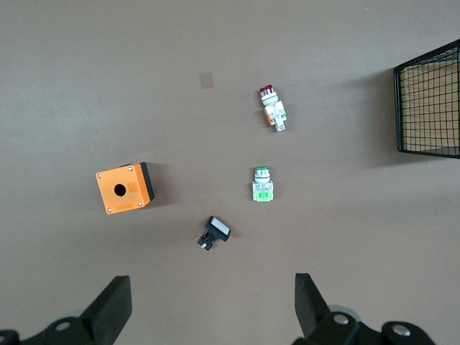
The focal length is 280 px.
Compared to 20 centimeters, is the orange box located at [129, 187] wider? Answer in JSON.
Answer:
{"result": false}
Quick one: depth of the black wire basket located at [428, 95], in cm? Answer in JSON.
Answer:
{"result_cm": 50.2}
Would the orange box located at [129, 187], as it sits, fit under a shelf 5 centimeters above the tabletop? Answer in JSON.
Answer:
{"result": false}
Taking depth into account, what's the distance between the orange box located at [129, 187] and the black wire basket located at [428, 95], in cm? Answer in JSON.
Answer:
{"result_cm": 56.3}
